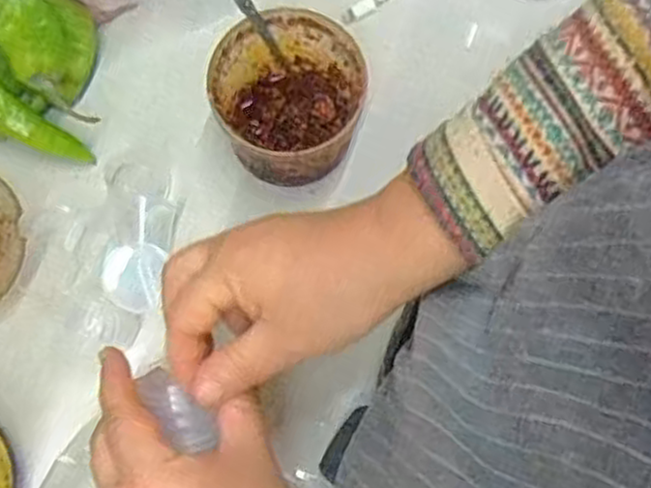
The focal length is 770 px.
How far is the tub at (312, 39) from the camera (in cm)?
46.6
